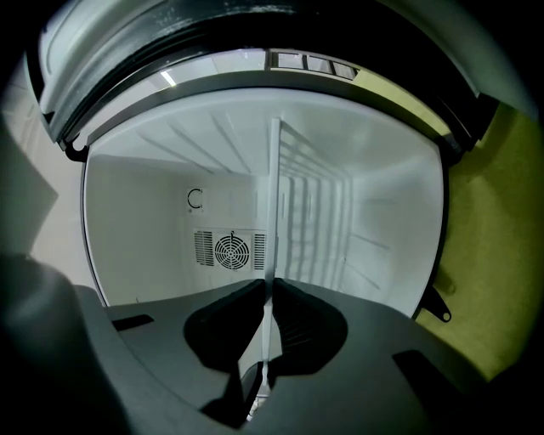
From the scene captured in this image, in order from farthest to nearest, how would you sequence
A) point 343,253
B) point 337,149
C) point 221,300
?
1. point 343,253
2. point 337,149
3. point 221,300

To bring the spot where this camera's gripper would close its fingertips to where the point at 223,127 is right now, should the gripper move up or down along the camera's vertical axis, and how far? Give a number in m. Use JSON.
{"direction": "up", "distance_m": 0.127}

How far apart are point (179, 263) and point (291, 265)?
0.895ft

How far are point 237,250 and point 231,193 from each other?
0.422ft

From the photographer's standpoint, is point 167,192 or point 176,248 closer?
point 167,192

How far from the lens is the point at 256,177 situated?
0.878 ft

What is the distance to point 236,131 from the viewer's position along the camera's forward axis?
0.099 metres

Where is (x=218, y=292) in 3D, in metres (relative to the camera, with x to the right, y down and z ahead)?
(-0.034, 0.052, 0.075)

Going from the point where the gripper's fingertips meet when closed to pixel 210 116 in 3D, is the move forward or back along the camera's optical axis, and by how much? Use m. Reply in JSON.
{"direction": "back", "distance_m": 0.030}

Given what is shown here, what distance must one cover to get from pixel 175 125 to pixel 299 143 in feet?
0.393

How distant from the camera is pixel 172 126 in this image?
78 millimetres

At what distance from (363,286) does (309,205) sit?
18.6cm

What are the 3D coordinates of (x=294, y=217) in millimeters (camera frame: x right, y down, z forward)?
(52, 3, 273)

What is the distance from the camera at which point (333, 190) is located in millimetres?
260

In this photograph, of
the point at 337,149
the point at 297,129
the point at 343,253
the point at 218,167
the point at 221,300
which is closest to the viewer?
the point at 221,300

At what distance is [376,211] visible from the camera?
0.165 metres

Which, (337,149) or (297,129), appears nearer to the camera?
(297,129)

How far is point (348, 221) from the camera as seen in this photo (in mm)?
244

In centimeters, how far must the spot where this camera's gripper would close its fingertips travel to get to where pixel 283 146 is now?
13.5

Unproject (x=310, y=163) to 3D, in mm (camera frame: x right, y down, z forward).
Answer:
(57, -74, 170)

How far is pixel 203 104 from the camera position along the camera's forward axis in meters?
0.065

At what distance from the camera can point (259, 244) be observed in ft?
0.935

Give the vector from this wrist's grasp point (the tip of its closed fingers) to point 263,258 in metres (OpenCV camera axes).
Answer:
(-0.010, 0.047, 0.181)

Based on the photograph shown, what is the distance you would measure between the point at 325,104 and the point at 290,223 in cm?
22.9

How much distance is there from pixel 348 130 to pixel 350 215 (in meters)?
0.179

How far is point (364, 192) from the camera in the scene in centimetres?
19.4

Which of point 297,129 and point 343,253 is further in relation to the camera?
point 343,253
